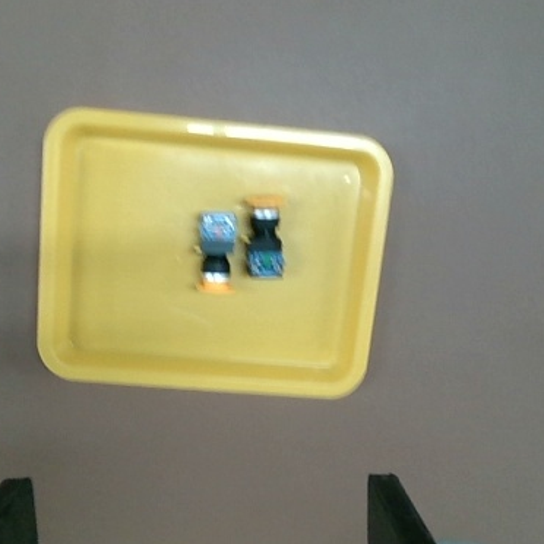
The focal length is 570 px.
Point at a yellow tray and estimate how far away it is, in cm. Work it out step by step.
Position in the image: (126, 318)
Opposite edges: (41, 240), (379, 270)
Size in pixels = sqrt((379 - 41)^2 + (270 - 240)^2) = 339 px
Real size ≈ 33.5 cm
Distance = focal length * real size / size in pixels = 570 * 33.5 / 339 = 56.3 cm
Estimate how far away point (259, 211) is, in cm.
54.9
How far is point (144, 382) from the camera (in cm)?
57.9
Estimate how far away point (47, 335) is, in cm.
56.5
